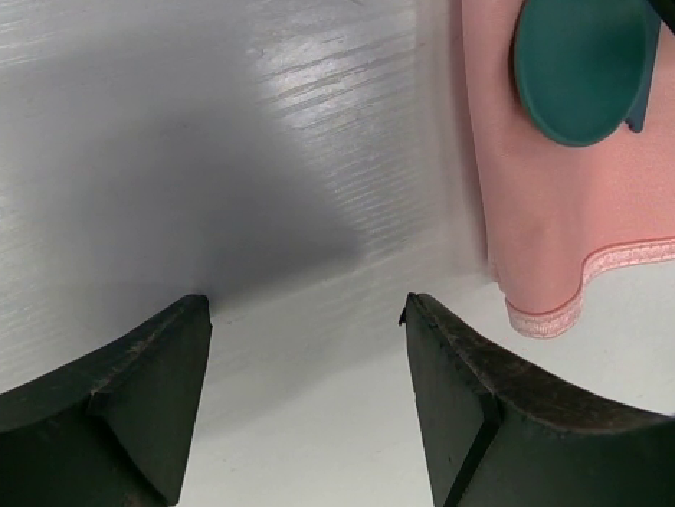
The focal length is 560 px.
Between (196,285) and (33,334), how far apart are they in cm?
4.1

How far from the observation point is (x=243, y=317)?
0.159 m

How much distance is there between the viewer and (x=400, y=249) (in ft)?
0.554

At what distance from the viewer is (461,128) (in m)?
0.154

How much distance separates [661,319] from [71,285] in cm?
23.5

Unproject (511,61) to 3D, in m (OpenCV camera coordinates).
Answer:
(0.041, -0.045, 0.132)

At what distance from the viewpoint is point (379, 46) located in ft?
0.436

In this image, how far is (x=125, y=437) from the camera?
87 millimetres

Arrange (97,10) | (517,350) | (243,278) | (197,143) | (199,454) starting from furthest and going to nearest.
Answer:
(517,350)
(199,454)
(243,278)
(197,143)
(97,10)

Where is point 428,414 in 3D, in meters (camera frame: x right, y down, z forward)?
(0.019, 0.033, 0.117)

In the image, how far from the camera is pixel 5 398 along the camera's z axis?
80 millimetres

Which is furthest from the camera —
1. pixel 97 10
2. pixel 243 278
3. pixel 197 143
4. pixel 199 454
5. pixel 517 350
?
pixel 517 350

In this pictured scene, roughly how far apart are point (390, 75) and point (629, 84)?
0.199ft

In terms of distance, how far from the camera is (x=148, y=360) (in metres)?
0.098

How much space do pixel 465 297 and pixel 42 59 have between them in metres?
0.141

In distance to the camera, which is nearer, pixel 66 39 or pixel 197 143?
pixel 66 39

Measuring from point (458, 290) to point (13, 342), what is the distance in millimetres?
130

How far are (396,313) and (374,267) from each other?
0.022 metres

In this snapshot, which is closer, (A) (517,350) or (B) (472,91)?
(B) (472,91)

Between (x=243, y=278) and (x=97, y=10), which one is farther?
(x=243, y=278)

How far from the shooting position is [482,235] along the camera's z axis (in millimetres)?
179

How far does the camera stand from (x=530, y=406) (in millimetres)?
73

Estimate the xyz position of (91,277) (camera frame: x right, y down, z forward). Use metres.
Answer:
(-0.060, 0.006, 0.135)
